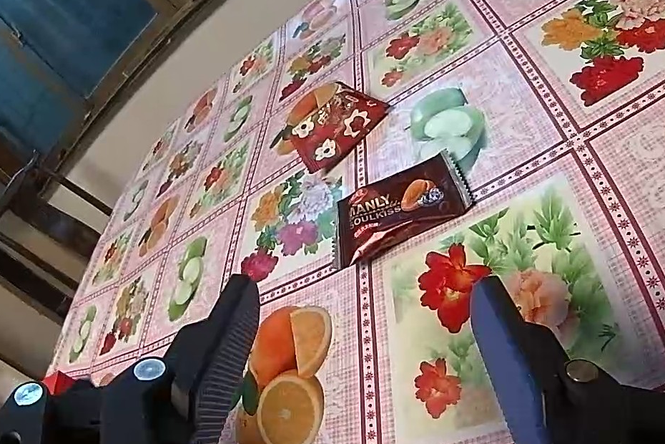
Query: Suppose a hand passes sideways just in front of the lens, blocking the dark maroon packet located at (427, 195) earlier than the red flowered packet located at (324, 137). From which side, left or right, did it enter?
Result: right
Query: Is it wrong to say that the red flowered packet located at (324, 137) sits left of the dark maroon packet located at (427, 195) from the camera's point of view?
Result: no
